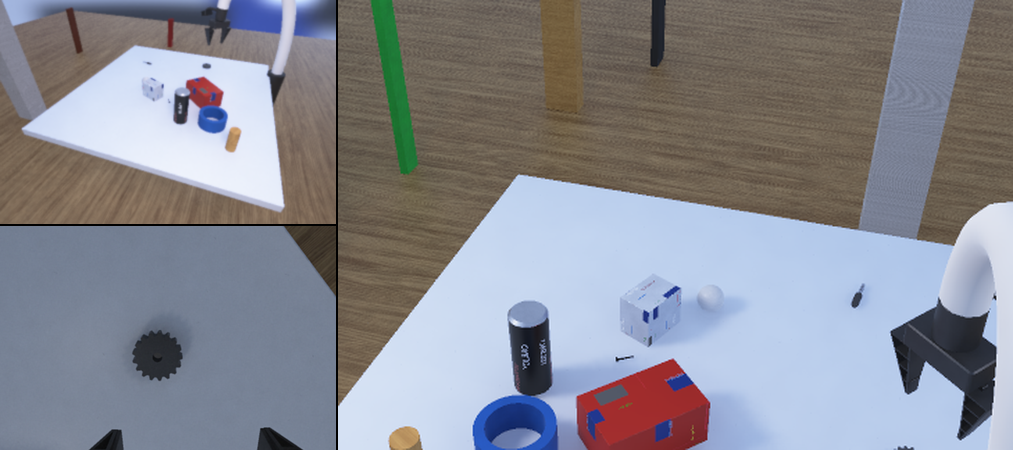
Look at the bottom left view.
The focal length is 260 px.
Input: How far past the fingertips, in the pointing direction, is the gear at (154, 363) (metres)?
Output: about 0.118 m
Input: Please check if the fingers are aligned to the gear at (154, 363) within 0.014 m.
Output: no
